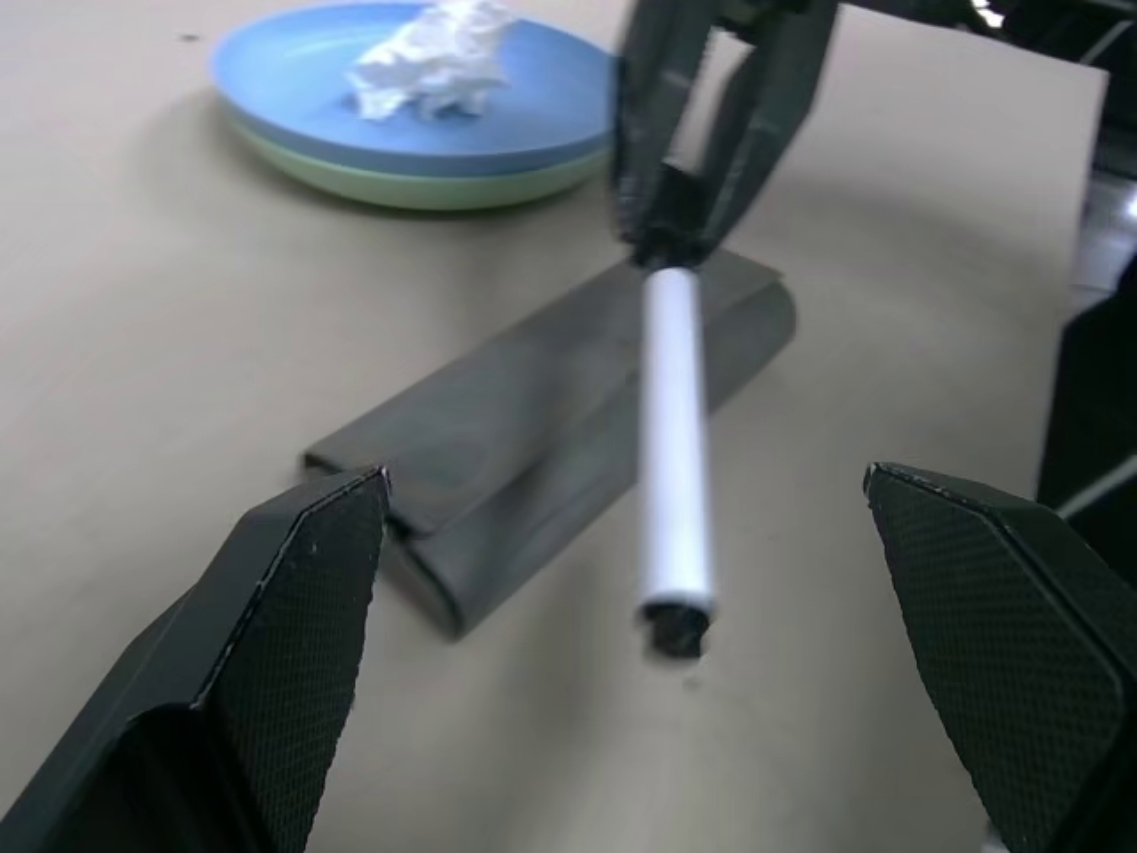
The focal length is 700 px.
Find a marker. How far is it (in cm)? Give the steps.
Position in the image: (674, 445)
Edge pixels: (638, 463), (707, 463)
Span in the image = 707 − 638 = 69 px
Physical span ≈ 1.2 cm
Depth = focal length × physical span ÷ span in the image = 700 × 1.2 ÷ 69 = 12.2 cm
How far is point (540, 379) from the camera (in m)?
0.169
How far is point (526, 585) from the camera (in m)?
0.164
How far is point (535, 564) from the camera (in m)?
0.158
